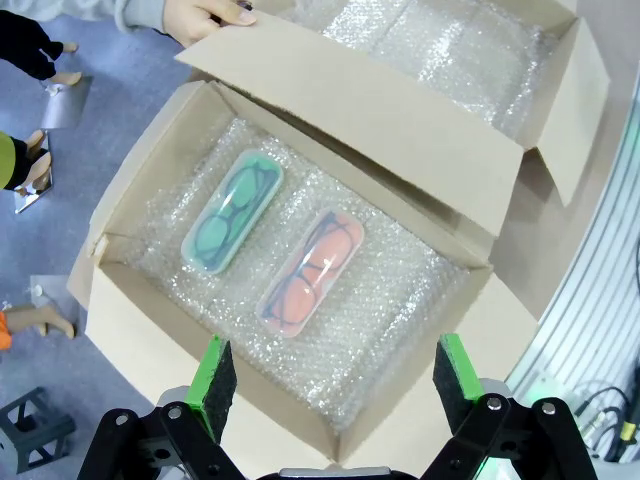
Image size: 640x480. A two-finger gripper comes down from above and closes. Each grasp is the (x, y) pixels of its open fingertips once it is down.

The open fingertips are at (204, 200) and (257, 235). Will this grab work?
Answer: Yes

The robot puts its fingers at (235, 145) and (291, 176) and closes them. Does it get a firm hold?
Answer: No

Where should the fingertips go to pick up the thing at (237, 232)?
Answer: [[204, 197], [258, 236]]

